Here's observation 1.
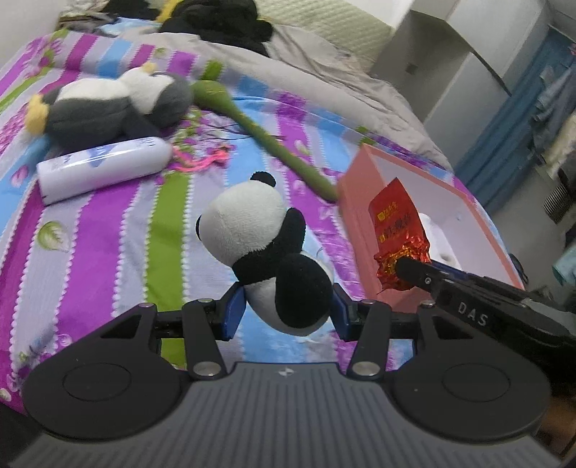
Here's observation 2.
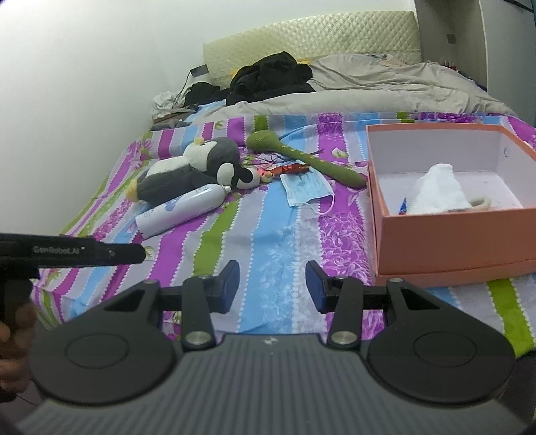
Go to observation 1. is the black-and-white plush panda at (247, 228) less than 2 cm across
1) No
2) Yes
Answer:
1) No
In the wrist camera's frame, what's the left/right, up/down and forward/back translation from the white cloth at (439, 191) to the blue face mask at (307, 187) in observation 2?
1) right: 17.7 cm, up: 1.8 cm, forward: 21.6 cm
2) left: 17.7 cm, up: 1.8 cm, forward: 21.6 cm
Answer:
2) left: 17.7 cm, up: 1.8 cm, forward: 21.6 cm
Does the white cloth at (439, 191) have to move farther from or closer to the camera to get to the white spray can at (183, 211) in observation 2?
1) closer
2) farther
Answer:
2) farther
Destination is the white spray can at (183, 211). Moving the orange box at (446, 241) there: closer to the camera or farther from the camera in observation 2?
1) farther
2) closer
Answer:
1) farther
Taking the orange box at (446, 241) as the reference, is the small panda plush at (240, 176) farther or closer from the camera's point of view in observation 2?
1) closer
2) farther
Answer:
2) farther
